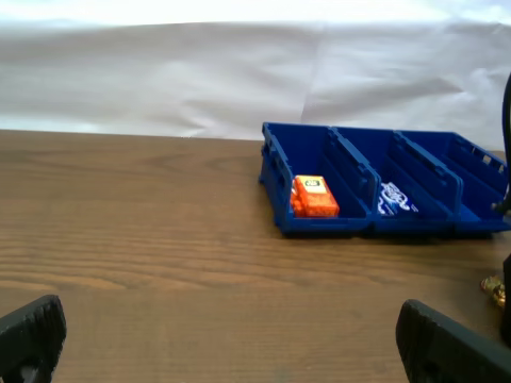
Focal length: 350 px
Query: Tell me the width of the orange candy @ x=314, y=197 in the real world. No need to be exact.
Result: 4 cm
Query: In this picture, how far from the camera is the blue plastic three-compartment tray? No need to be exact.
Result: 39 cm
